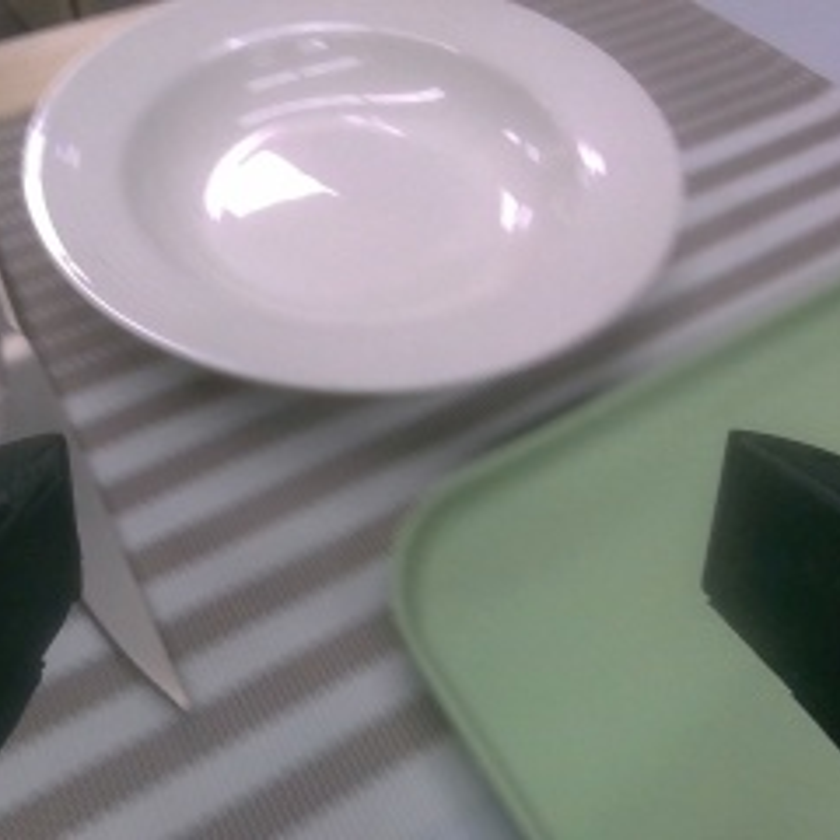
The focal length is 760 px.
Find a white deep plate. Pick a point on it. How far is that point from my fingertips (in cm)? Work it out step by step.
Where the fingertips would meet: pixel (383, 470), depth: about 11.4 cm
White deep plate: pixel (351, 183), depth: about 27.7 cm
Forward = object depth - fingertip depth = 27.7 - 11.4 = 16.3 cm
Right of the fingertips: about 0.2 cm
Down from the fingertips: about -9.4 cm
Total distance = sqrt(forward^2 + right^2 + down^2) = sqrt(16.3^2 + 0.2^2 + (-9.4)^2) = 18.8 cm
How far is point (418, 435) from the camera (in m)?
0.22
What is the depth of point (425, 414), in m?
0.23
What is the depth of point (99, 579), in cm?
19.5
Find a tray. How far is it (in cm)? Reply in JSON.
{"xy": [642, 736], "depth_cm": 17.5}
